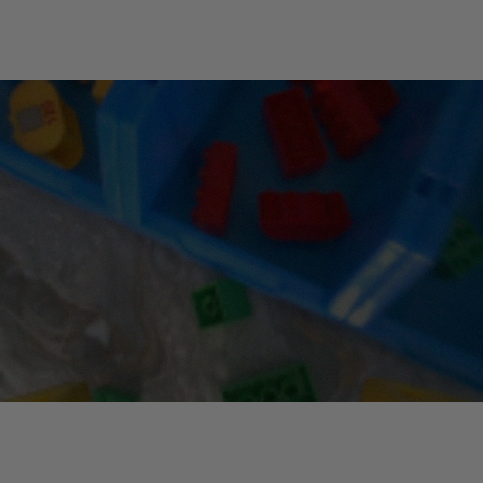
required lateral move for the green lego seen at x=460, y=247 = Right
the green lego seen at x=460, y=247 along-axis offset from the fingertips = 5.7 inches
